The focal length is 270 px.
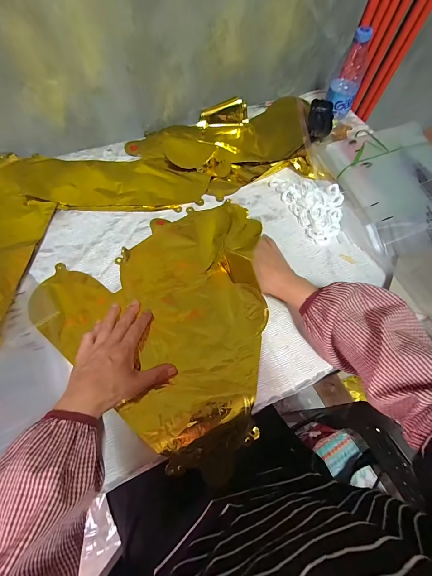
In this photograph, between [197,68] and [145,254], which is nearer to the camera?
[145,254]

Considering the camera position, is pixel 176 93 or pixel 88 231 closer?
pixel 88 231

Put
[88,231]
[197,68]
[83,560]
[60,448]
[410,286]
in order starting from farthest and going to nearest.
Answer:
[83,560] → [197,68] → [88,231] → [410,286] → [60,448]

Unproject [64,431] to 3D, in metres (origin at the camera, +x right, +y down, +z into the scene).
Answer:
(-0.158, 0.149, 0.280)

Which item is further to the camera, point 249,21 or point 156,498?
point 249,21

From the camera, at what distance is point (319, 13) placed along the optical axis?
0.549m

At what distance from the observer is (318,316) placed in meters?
0.362

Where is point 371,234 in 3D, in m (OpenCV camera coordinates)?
(0.272, -0.094, 0.472)

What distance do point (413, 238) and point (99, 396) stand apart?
55.2 centimetres

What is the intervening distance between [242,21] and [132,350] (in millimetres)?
640

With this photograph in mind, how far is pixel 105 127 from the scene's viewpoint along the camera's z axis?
0.552m

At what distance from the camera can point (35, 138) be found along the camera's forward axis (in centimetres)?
51.8

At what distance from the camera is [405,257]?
0.465 metres

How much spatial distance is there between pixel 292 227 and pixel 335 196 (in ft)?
0.342

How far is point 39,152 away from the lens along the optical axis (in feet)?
1.765

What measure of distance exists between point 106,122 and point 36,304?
386 mm

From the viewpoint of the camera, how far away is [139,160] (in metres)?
0.573

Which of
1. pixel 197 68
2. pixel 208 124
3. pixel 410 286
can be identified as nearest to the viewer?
pixel 410 286

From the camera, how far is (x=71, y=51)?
44.5cm

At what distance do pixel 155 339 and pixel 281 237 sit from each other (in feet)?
0.962

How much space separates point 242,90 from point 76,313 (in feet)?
1.970

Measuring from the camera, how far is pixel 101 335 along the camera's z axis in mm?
382

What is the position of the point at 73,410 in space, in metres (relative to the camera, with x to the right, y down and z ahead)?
(-0.159, 0.137, 0.302)
